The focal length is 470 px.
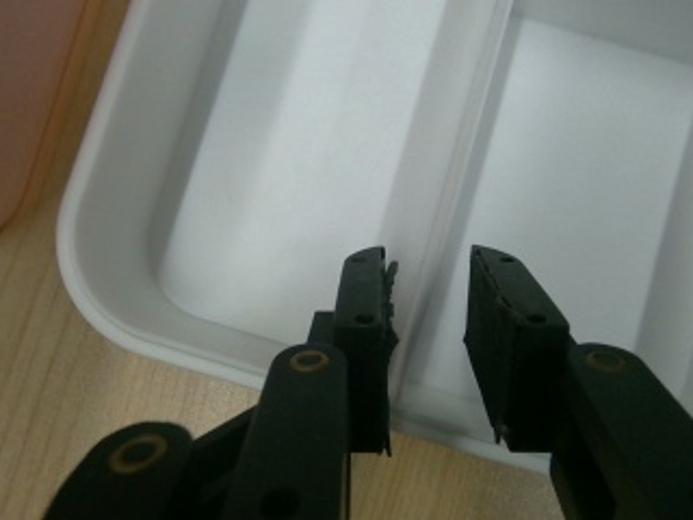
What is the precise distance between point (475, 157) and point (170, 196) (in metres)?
0.08

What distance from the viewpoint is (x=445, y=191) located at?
0.397 feet

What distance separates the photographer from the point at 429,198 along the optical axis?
0.12m

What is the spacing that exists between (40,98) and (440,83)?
10.4cm

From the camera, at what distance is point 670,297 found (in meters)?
0.12

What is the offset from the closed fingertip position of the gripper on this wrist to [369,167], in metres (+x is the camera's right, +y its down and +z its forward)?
(-0.011, -0.033, 0.015)

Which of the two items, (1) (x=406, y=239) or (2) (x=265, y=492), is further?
(1) (x=406, y=239)

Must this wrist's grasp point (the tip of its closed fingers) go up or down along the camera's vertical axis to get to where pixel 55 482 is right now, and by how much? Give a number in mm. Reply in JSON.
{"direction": "down", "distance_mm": 51}

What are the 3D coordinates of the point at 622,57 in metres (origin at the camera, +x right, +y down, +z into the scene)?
(0.077, -0.056, 0.125)

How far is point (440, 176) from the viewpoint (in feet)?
0.41

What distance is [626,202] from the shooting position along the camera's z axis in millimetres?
123

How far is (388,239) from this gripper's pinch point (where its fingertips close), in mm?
20

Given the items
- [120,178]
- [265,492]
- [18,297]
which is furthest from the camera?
[18,297]

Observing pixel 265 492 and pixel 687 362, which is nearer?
pixel 265 492

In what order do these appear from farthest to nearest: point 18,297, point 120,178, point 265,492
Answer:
point 18,297, point 120,178, point 265,492

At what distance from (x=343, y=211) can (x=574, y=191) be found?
0.06m

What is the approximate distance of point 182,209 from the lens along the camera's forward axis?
0.13 meters

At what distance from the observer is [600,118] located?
0.408ft

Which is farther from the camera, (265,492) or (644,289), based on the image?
(644,289)

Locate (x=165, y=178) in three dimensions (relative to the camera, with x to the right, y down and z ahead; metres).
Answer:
(-0.047, -0.021, 0.126)

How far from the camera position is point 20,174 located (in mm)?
126

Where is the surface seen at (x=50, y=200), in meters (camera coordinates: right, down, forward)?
(-0.080, -0.016, 0.133)

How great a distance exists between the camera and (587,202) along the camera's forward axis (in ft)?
0.41

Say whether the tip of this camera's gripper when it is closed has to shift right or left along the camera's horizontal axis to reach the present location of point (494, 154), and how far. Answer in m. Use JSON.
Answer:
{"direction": "right", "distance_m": 0.023}

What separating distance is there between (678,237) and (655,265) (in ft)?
0.03

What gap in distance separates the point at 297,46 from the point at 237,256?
0.06 m

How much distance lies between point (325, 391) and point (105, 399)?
0.296 feet
